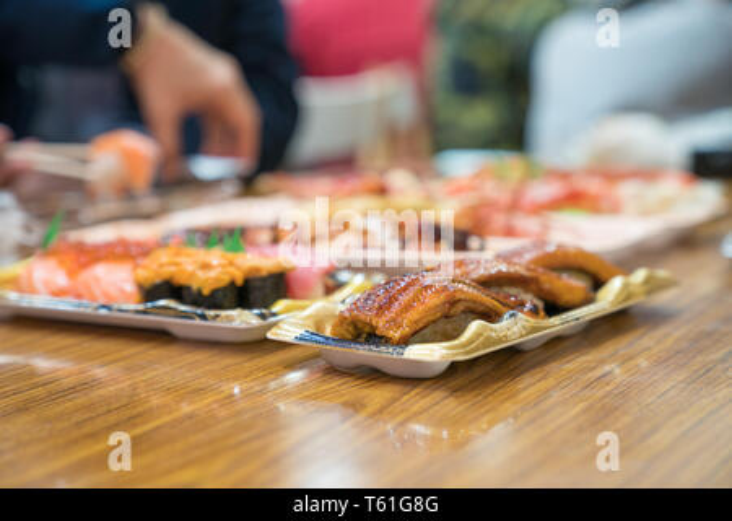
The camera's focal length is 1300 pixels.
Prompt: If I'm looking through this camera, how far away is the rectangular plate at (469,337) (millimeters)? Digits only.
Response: 563

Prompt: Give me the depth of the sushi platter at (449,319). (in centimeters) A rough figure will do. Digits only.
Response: 58

